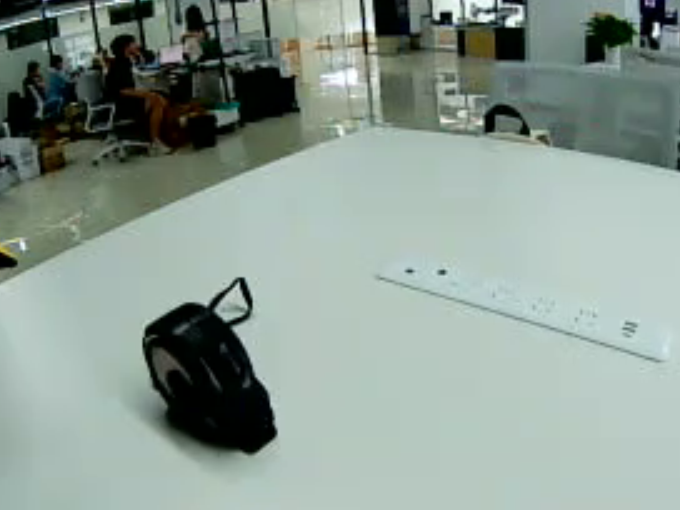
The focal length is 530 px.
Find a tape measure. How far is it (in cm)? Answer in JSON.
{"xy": [201, 366], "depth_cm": 32.6}
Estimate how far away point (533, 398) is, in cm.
36.1
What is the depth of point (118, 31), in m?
5.425
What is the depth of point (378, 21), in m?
5.334
